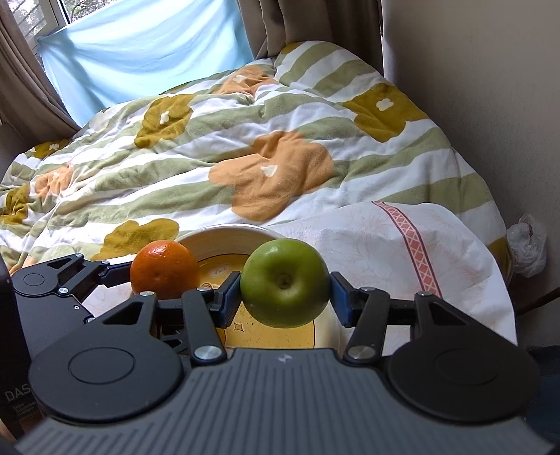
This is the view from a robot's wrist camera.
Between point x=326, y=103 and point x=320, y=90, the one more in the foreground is point x=326, y=103.
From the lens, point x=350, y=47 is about 1019 millimetres away.
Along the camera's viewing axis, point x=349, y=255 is 246 millimetres out.
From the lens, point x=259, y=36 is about 945 millimetres away.
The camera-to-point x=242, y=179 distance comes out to 574 millimetres.
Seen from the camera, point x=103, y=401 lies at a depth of 32 millimetres.
